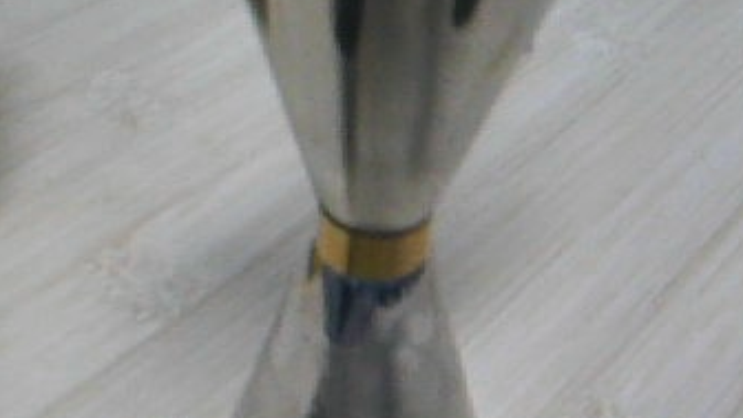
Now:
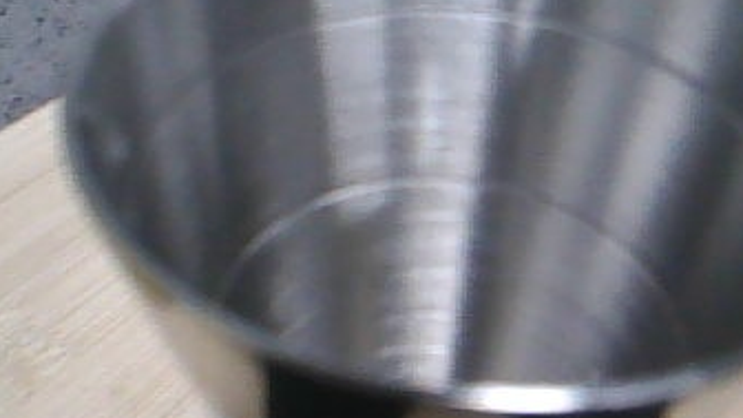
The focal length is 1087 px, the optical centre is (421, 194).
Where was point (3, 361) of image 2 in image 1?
[114, 109]
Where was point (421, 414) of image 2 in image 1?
moved
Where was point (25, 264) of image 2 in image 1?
[136, 42]
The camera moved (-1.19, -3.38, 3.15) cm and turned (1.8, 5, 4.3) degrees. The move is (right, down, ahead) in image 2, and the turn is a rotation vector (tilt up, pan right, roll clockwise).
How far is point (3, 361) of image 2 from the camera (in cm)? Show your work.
In image 1: (114, 109)
Lens distortion: small
Without the rotation = (114, 109) rotated by (-1.8, -5, -4.3) degrees = (5, 169)
Shift in y = 169 − 361 = -192 px
Pixels from centre = 169 − 194 = -25 px
Depth = (focal length × move down − pixels from centre × move ahead) / shift = (1087 × (-3.38) − (-25) × 3.15) / (-192) = (-3674.06 − (-78.75)) / (-192) = -3595.31 / (-192) = 18.7 cm
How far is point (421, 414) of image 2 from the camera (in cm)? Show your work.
In image 1: it moved, so can't triangulate
Depth by eye ≈ 5.4 cm
